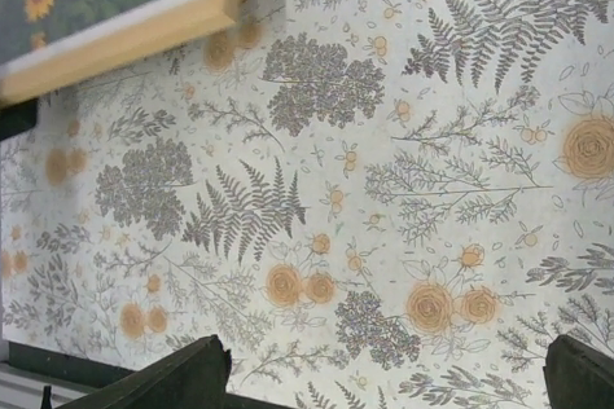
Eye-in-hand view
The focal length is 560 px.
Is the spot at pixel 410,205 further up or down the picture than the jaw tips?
In the picture, the spot at pixel 410,205 appears further up.

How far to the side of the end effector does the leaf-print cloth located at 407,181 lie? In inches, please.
For the leaf-print cloth located at 407,181: 0.7 inches right.

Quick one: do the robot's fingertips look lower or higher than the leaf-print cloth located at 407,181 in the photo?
The robot's fingertips are lower in the photo.

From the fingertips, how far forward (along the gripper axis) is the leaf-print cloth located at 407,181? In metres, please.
That'd be 0.274 metres.

